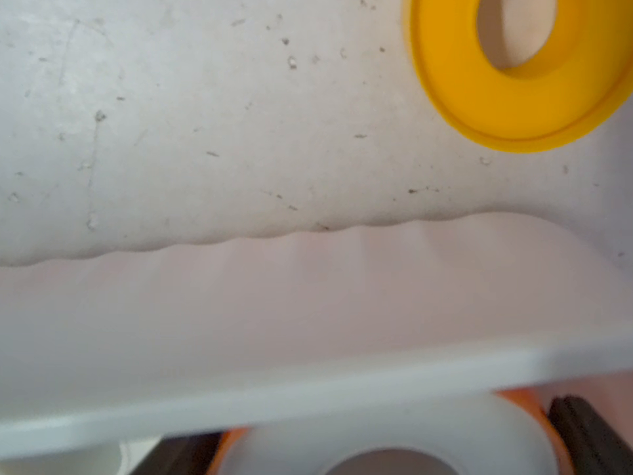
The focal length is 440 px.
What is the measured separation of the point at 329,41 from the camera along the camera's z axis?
0.105m

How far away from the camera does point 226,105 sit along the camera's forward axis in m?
0.113

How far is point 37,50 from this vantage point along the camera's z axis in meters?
0.110

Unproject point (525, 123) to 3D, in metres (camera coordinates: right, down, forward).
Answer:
(0.049, -0.025, 0.095)

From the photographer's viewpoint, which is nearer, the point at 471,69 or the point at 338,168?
the point at 471,69

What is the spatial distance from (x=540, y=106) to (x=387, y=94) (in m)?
0.038

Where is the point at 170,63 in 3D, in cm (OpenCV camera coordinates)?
(-3.5, -4.0, 10.9)

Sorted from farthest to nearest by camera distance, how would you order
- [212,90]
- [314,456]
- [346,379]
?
1. [212,90]
2. [314,456]
3. [346,379]

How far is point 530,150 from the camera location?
0.312ft

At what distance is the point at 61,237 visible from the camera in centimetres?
13.2

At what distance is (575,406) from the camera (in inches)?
3.40

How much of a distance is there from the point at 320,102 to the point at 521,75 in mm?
50

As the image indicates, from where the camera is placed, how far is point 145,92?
0.370ft

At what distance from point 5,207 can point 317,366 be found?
0.103 metres

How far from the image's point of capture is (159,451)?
0.089 m

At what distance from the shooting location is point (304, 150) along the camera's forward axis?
0.118 m

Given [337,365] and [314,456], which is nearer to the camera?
[337,365]

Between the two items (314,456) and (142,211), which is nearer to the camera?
(314,456)

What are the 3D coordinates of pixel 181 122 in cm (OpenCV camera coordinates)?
(-3.3, -2.8, 11.6)

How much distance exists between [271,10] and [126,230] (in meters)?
0.068

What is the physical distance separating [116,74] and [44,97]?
0.060 feet

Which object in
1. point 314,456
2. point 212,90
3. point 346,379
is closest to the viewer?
point 346,379

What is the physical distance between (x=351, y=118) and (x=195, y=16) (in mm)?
43
